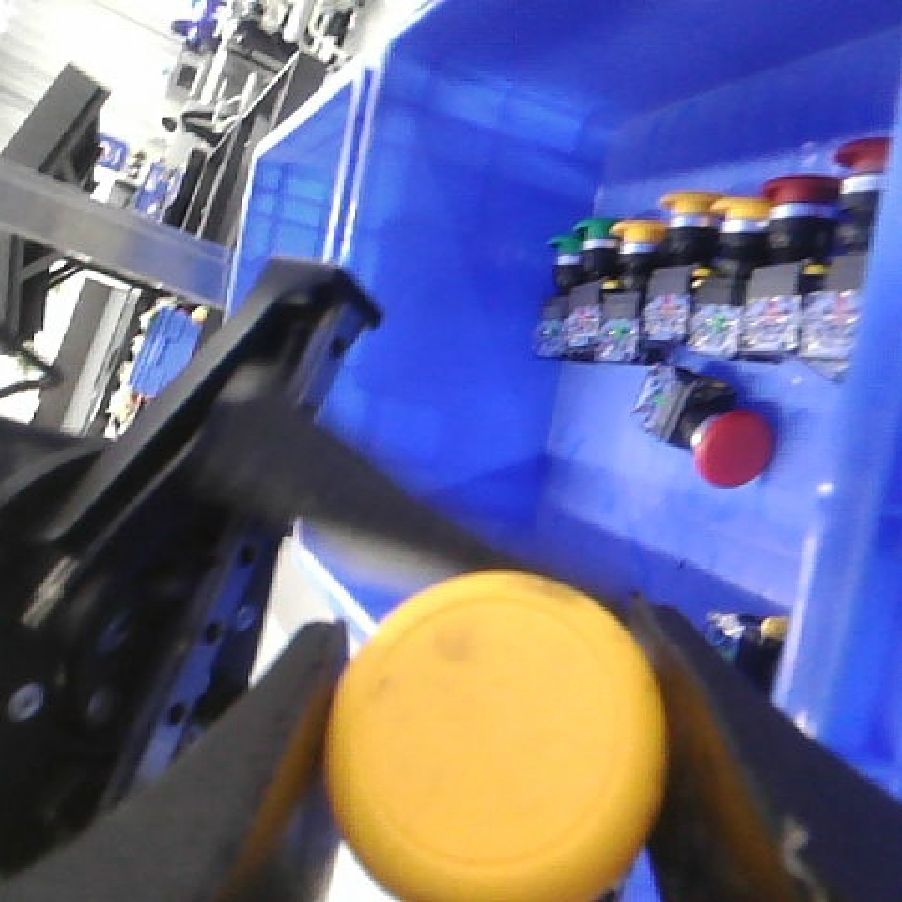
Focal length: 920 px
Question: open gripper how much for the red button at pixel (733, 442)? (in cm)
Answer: 3.6 centimeters

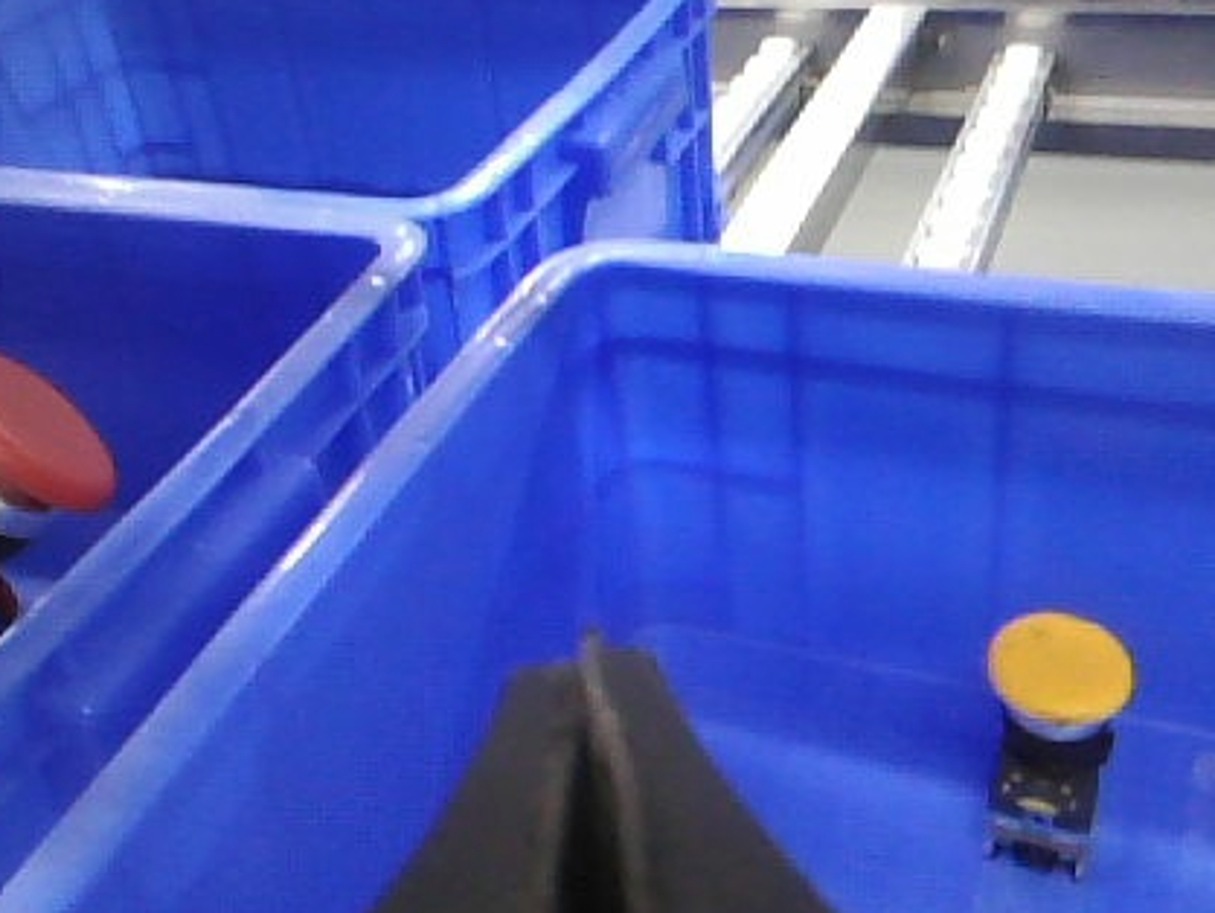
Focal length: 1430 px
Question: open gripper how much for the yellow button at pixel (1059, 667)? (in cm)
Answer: 3.8 centimeters

